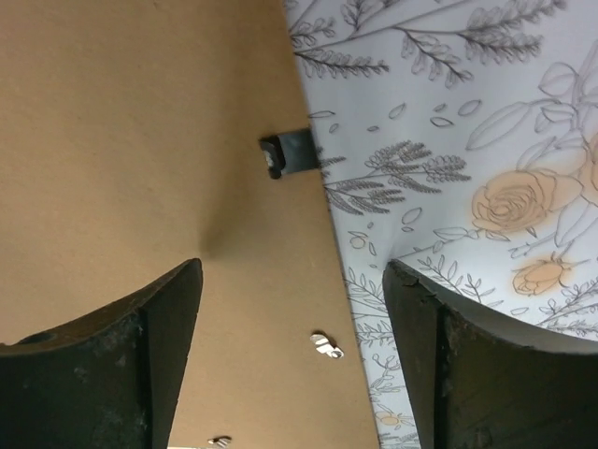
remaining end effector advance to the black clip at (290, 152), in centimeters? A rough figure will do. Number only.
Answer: 2
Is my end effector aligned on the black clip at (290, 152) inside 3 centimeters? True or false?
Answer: false
